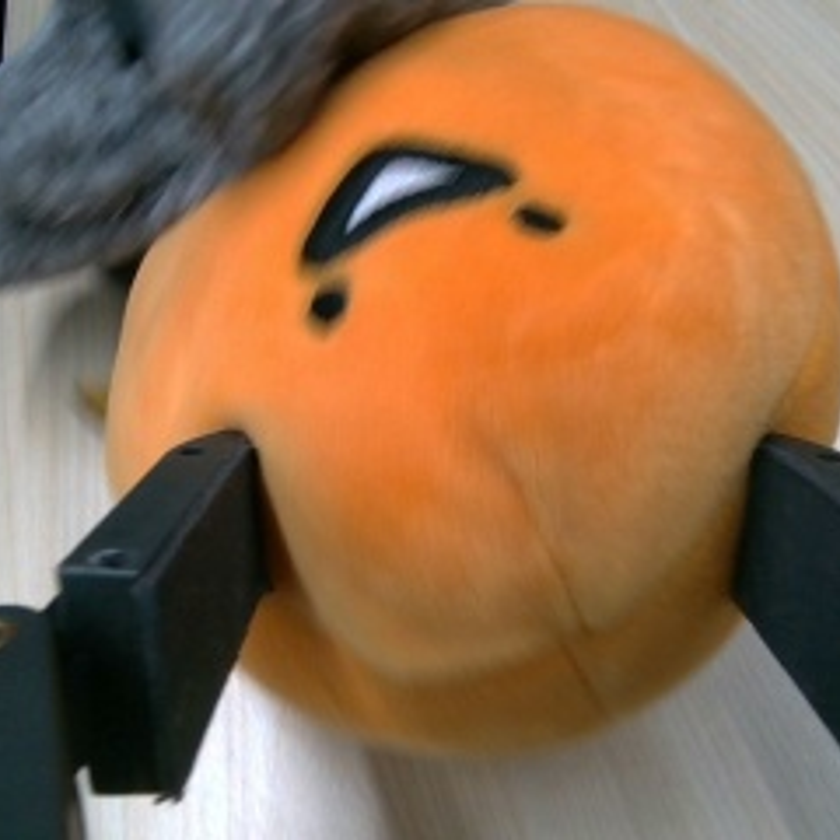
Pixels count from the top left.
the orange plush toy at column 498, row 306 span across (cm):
8.4
